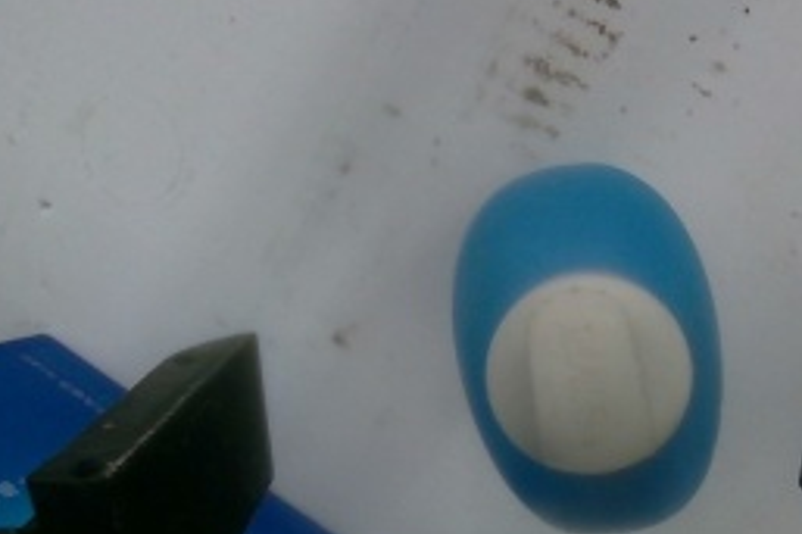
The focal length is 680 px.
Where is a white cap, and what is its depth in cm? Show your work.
Location: (588, 376)
Edges: (485, 373), (691, 373)
Size in pixels = 691 - 485 = 206 px
True size ~ 3.3 cm
Distance from the camera = focal length * true size / size in pixels = 680 * 3.3 / 206 = 10.9 cm
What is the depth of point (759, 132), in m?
0.268
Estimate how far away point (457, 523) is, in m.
0.322
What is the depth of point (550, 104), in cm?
27.7
